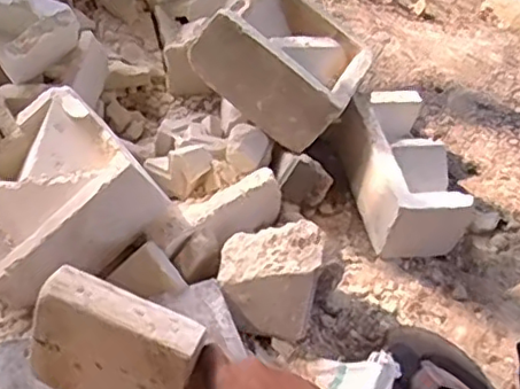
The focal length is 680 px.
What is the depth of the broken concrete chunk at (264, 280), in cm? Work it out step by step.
Edges: (288, 222), (289, 342)
True size ≈ 13.3 cm
Size in the image = √((289 − 288)² + (342 − 222)²) = 120 px
Distance = focal length × true size ÷ size in the image = 680 × 13.3 ÷ 120 = 75.4 cm
